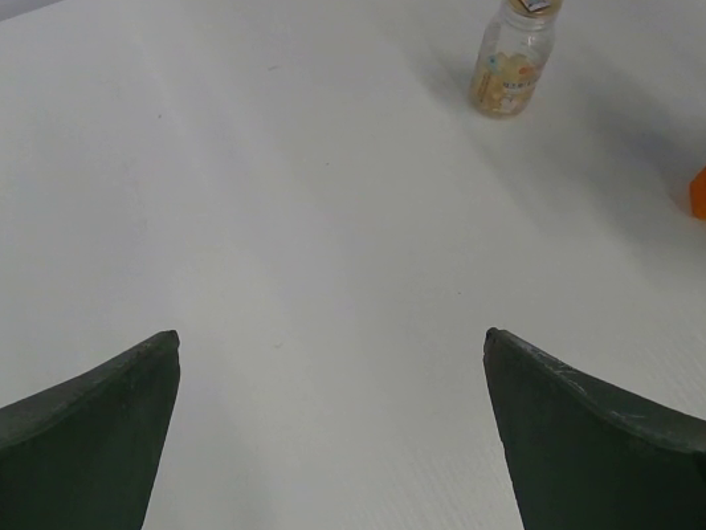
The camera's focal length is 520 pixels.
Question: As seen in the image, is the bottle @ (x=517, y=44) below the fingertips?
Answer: No

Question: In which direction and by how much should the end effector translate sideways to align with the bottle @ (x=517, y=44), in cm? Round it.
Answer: Right 13 cm

